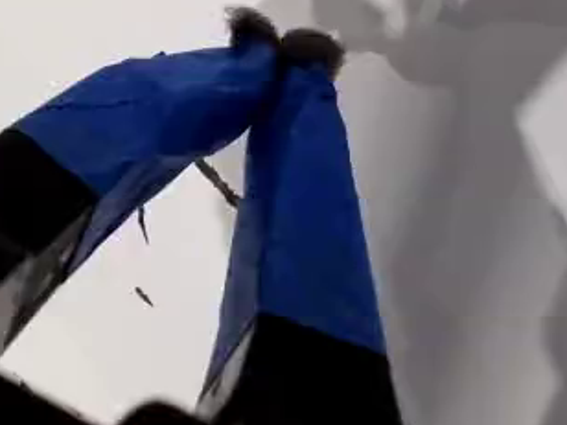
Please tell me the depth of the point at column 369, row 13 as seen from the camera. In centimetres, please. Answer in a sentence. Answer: In camera coordinates, the point at column 369, row 13 has a depth of 16.4 cm.
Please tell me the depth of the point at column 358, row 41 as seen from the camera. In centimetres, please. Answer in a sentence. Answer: In camera coordinates, the point at column 358, row 41 has a depth of 16.7 cm.
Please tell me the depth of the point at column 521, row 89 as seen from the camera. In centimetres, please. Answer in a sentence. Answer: In camera coordinates, the point at column 521, row 89 has a depth of 15.5 cm.
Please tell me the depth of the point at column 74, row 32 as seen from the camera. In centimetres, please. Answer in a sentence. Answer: In camera coordinates, the point at column 74, row 32 has a depth of 20.7 cm.
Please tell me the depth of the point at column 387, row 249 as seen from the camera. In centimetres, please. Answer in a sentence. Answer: In camera coordinates, the point at column 387, row 249 has a depth of 18.3 cm.
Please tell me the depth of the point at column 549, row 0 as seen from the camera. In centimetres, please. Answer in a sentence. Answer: In camera coordinates, the point at column 549, row 0 has a depth of 14.7 cm.
